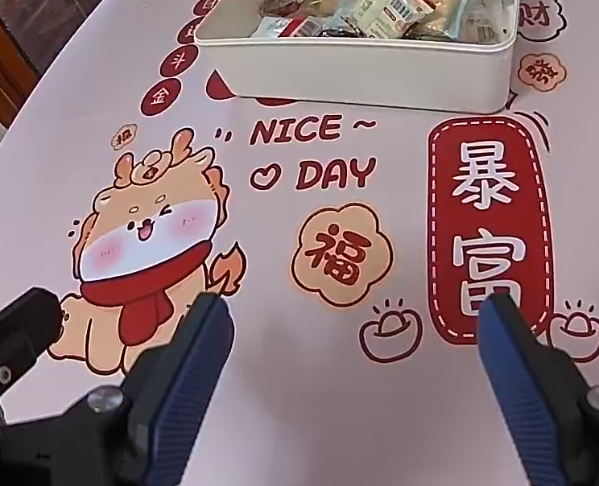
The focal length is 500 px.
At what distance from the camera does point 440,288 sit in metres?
0.346

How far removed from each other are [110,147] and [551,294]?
0.489 metres

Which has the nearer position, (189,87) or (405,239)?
(405,239)

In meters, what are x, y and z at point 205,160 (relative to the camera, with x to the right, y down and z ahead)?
(-0.096, -0.081, 0.487)

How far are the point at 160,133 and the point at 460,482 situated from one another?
0.455m

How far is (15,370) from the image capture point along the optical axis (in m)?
0.118

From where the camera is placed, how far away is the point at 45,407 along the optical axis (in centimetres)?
39.5

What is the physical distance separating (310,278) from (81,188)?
1.019 feet

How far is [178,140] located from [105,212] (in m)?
0.111

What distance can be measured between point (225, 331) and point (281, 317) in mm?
254

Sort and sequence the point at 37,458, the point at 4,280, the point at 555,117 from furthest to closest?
the point at 4,280 > the point at 555,117 > the point at 37,458

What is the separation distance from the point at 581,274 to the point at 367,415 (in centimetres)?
18.1

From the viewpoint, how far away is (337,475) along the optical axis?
30.3 cm

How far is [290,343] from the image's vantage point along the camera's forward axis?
0.362 m

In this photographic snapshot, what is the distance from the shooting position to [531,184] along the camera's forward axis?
362 mm

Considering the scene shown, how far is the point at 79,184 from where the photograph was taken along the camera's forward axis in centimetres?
53.5

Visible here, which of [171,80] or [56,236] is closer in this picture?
[56,236]

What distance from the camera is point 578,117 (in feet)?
1.238

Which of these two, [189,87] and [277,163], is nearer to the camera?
[277,163]

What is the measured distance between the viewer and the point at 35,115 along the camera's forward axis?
660 millimetres

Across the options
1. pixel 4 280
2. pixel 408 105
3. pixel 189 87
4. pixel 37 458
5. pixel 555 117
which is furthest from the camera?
pixel 189 87

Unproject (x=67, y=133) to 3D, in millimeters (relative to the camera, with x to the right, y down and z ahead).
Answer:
(-316, -135, 599)

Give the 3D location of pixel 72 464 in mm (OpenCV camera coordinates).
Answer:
(-39, 39, 71)
